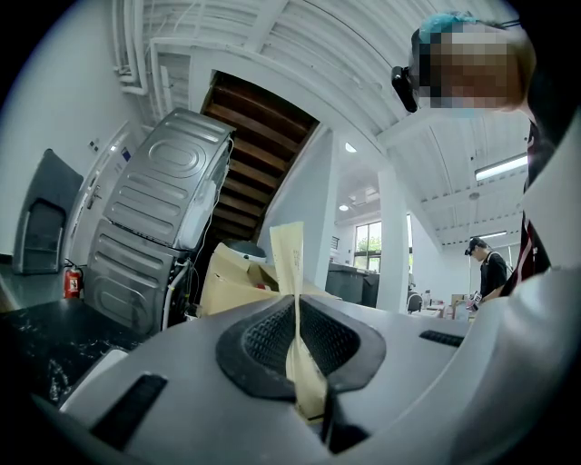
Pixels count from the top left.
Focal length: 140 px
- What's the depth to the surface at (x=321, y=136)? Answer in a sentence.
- It's about 4.9 feet away.
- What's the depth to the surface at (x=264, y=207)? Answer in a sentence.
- It's about 6.7 feet away.
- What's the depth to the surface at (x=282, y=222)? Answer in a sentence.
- It's about 5.4 feet away.
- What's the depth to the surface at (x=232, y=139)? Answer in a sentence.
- It's about 2.7 feet away.
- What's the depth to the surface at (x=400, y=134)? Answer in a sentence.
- It's about 3.6 feet away.
